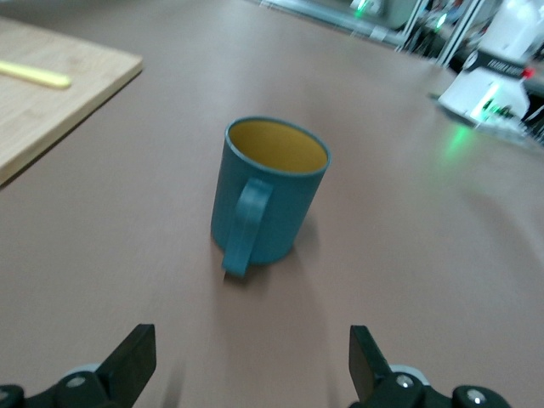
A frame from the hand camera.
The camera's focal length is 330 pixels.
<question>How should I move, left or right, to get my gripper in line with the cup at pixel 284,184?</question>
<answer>Right.</answer>
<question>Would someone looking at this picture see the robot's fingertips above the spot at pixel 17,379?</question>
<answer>Yes.</answer>
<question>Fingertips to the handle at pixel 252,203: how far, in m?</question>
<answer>0.081 m.</answer>
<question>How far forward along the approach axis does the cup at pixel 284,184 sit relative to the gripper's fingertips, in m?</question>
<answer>0.063 m.</answer>
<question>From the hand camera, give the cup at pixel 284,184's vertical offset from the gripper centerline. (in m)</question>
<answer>Up: 0.072 m.</answer>
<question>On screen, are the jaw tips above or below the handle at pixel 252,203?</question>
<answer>Below.</answer>
